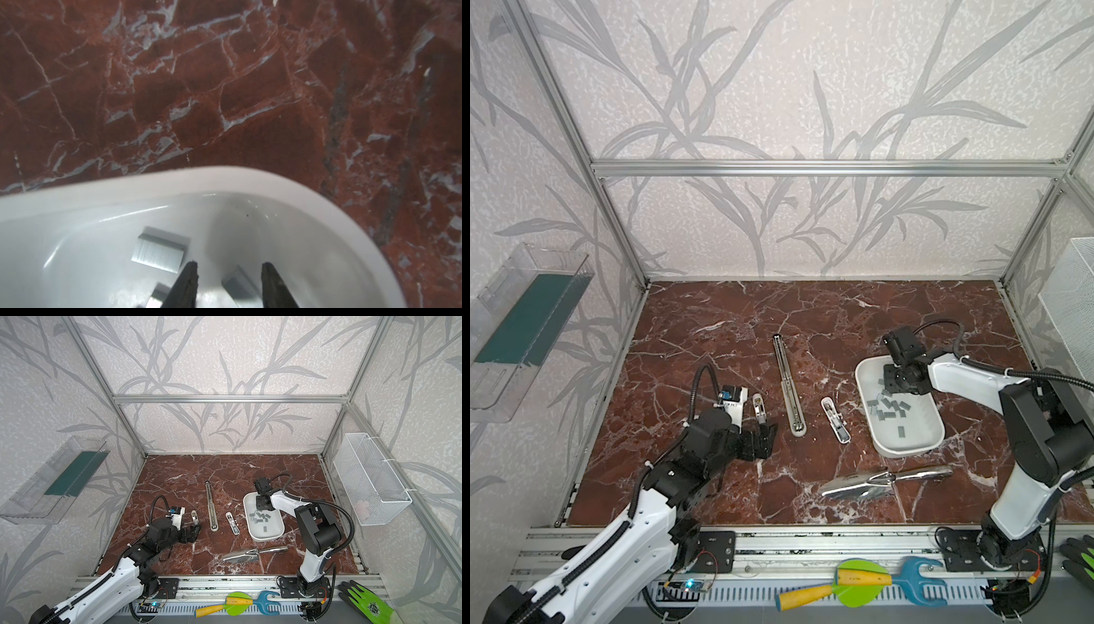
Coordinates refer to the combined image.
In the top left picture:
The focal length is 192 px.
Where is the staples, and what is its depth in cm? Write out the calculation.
Pixel: (240, 286)
Edges: (229, 274), (254, 306)
Size in pixels = √((254 − 229)² + (306 − 274)²) = 41 px
Real size ≈ 2.2 cm
Depth = focal length × real size ÷ size in pixels = 192 × 2.2 ÷ 41 = 10.3 cm
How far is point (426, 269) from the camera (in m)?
0.120
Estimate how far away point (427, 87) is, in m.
0.119
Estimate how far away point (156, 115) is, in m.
0.111
